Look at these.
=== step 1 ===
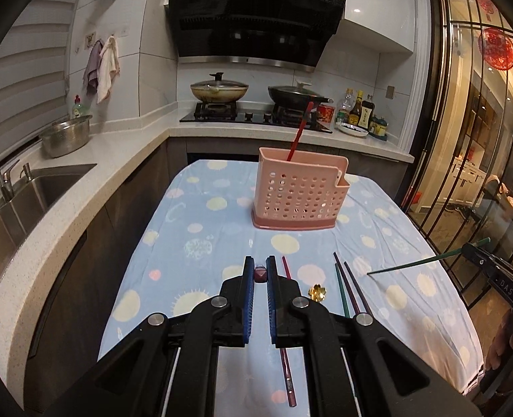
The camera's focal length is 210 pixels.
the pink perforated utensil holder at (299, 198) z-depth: 38.1 centimeters.
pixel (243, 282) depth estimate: 9.5 centimeters.
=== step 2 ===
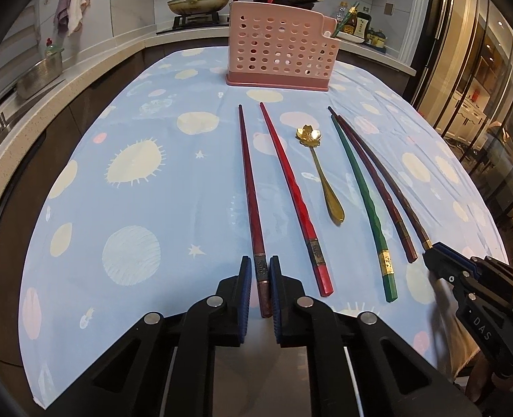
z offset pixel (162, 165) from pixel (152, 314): 10.7 centimeters.
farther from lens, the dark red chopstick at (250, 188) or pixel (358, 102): Pixel (358, 102).
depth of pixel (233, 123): 22.0 centimeters.
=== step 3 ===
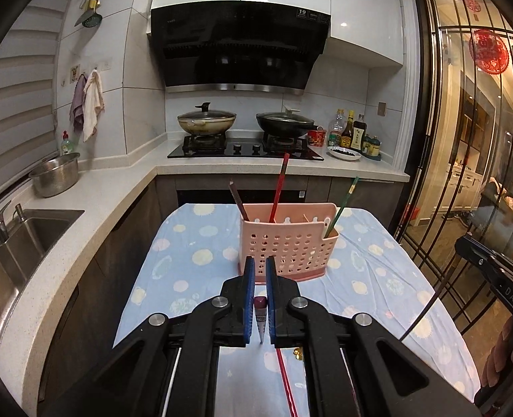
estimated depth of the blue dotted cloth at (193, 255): 44.0 centimeters.
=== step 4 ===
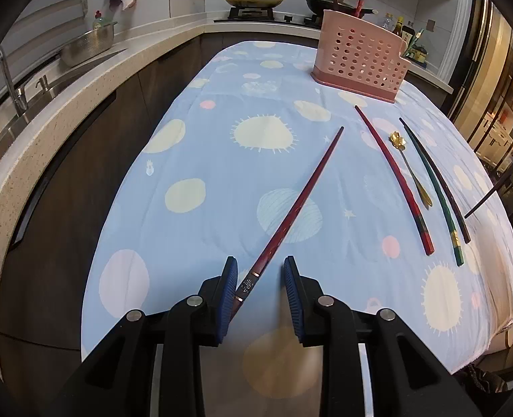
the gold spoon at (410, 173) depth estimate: 19.3 centimeters.
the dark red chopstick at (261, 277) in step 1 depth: 12.4 centimeters.
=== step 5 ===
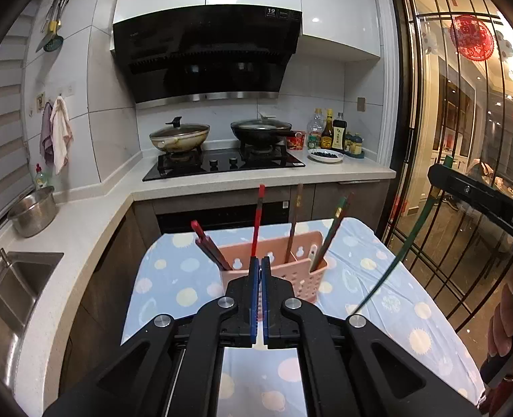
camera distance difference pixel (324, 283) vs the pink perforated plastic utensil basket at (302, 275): 11.3 centimeters.
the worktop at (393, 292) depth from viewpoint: 37.9 centimeters.
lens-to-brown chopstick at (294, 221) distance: 34.5 centimeters.
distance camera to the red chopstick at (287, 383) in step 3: 21.4 centimeters.
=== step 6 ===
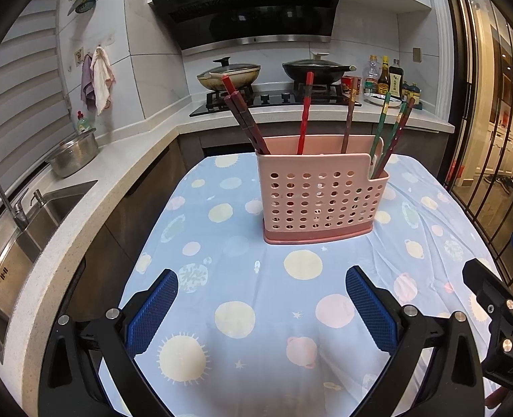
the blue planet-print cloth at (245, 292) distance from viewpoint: 25.4 centimeters.
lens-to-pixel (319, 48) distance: 94.2 centimeters.
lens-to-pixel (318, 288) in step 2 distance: 12.2 centimeters.
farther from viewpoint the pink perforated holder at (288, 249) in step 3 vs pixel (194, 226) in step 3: Pixel (194, 226) in step 3.
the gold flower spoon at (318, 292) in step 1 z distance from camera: 29.0 centimeters.
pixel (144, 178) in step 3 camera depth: 68.7 centimeters.
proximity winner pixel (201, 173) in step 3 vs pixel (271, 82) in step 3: Pixel (201, 173) in step 3.
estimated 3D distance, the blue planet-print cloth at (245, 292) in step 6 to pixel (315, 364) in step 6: 12.9 centimeters.
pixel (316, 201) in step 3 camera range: 98.3 centimeters.
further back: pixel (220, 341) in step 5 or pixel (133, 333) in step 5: Pixel (133, 333) in step 5.
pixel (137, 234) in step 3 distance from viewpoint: 65.3 centimeters.
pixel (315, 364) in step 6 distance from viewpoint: 17.1 centimeters.
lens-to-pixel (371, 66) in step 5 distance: 91.1 centimeters.
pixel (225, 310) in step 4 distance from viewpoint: 8.1 centimeters.
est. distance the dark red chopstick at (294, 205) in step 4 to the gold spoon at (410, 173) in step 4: 16.2 centimeters.
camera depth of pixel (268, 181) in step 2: 17.3 centimeters.
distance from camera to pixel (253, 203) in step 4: 15.4 centimeters.
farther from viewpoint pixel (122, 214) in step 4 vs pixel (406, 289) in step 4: Pixel (122, 214) in step 4.
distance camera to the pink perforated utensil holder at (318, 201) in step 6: 26.5 centimeters.
